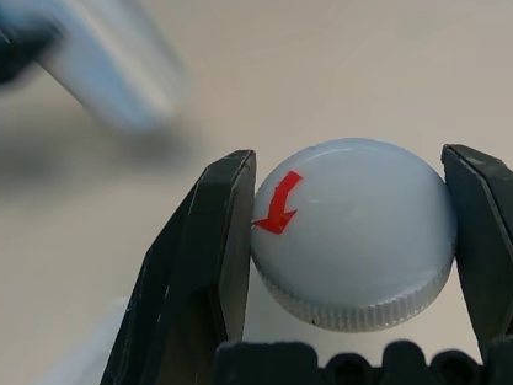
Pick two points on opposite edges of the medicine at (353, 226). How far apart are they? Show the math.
Real size ≈ 4.7 cm
Opposite edges: (353, 139), (353, 330)
Size in the image = 330 - 139 = 191 px
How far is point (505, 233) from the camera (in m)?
0.091
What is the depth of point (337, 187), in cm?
11.7
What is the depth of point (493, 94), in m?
0.408
